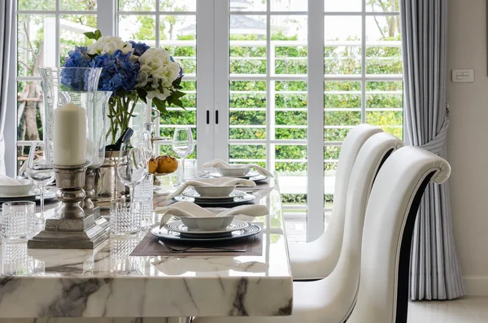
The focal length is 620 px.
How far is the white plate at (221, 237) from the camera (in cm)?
142.8
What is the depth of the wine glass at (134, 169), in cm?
167.3
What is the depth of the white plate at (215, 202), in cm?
205.3
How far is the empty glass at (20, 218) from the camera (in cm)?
145.5
